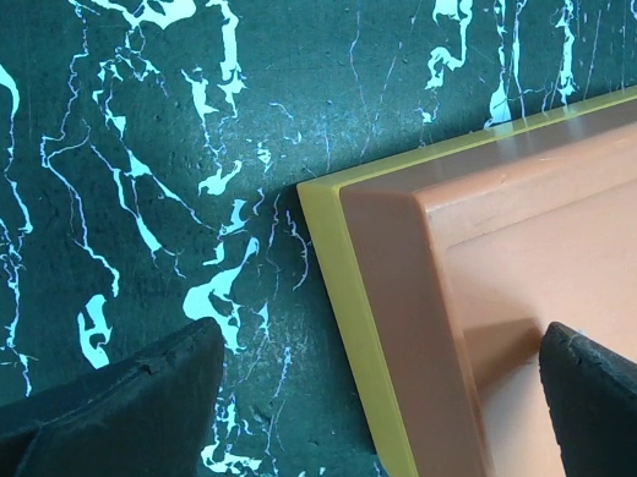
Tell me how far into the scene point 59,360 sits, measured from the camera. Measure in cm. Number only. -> 25.1
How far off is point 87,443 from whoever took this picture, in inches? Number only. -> 3.3
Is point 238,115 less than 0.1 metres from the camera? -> Nope
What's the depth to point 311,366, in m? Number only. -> 0.280
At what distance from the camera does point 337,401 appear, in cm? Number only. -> 28.5
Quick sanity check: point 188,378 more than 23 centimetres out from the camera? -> Nope
